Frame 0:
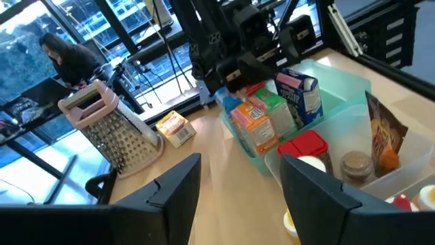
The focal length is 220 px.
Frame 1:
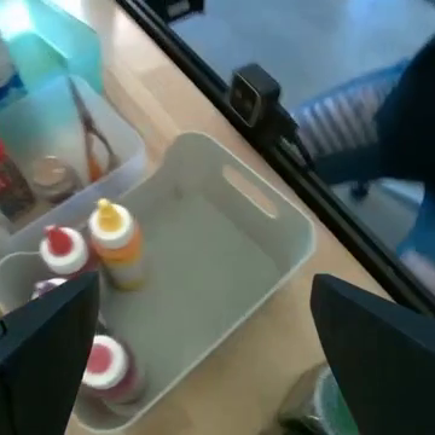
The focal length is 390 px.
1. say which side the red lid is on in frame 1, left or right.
left
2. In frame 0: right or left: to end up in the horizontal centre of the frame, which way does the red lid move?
left
